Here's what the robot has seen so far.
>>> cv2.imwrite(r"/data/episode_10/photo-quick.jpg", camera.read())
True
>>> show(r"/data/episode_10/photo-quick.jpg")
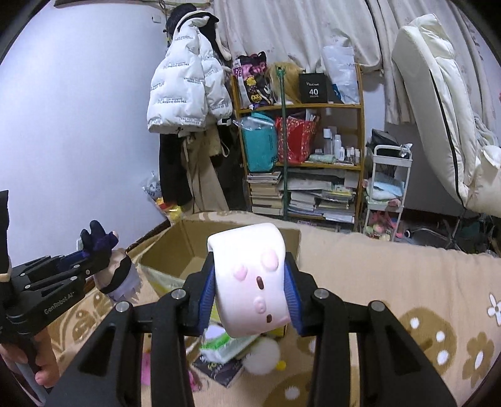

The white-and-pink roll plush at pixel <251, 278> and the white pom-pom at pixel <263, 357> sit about 185 millimeters from each other.
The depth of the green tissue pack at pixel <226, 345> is 196 millimeters.
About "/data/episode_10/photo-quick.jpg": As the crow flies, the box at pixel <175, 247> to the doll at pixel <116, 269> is 197 millimeters.
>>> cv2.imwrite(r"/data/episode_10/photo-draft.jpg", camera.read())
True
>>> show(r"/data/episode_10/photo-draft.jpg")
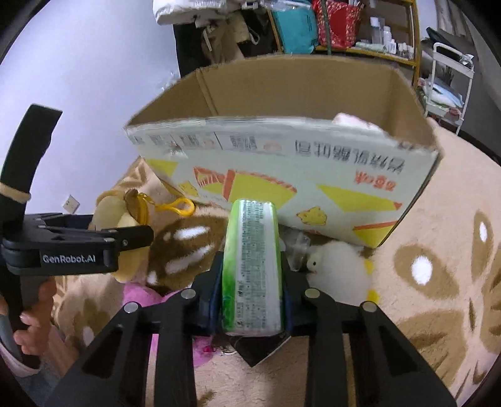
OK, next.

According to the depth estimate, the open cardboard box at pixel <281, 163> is 107 millimeters from the camera.
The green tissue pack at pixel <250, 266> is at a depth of 89 millimeters.
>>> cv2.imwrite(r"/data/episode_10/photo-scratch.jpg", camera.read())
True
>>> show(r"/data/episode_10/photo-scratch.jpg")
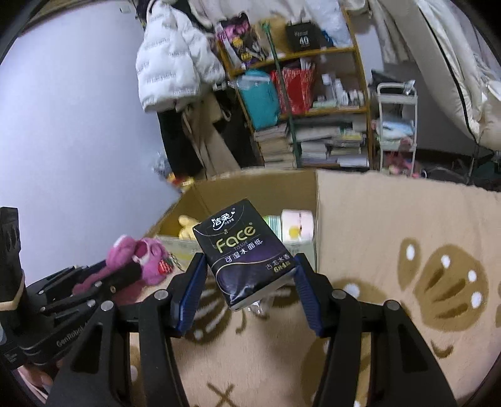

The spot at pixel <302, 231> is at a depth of 273 millimeters.
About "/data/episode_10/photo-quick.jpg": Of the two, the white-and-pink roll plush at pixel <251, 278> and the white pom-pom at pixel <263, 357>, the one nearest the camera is the white-and-pink roll plush.
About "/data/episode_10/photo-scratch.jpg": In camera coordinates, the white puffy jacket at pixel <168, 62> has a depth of 625 millimeters.
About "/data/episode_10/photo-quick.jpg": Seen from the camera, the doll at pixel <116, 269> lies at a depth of 179 millimeters.
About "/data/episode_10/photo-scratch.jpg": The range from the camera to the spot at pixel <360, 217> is 329 millimeters.
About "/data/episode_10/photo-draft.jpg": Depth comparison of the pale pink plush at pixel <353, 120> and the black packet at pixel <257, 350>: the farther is the pale pink plush.
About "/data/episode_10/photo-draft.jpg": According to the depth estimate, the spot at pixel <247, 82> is 206 millimeters from the camera.
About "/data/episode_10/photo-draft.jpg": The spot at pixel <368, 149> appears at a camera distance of 72 millimeters.
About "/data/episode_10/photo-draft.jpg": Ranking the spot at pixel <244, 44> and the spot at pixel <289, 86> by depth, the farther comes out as the spot at pixel <244, 44>.
